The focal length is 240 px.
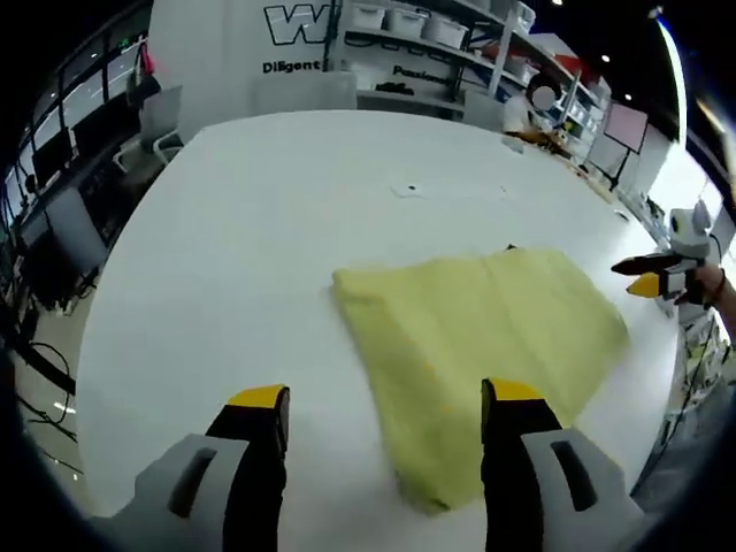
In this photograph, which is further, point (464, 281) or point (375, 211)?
point (375, 211)

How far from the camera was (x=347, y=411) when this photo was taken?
0.501ft

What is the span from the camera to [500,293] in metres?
0.241

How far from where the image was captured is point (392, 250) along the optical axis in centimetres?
26.5

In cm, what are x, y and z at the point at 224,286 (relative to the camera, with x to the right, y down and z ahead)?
(-14.3, 1.1, 20.3)

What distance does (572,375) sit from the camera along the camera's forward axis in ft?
0.599

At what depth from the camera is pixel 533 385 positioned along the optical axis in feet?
0.573

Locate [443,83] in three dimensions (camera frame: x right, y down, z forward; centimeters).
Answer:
(80.1, -220.4, 207.6)

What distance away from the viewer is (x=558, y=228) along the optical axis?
385 millimetres

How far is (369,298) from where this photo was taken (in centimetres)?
19.9

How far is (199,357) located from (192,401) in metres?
0.040

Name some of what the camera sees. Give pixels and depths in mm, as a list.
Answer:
- table (230, 265): 221 mm
- garment (483, 345): 199 mm

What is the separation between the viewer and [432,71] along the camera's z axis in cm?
194.4

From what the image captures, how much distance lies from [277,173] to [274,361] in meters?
0.308

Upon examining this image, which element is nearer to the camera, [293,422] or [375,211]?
[293,422]

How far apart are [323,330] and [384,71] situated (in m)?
2.699

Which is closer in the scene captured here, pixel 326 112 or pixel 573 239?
pixel 573 239

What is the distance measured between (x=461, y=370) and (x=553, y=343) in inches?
5.09
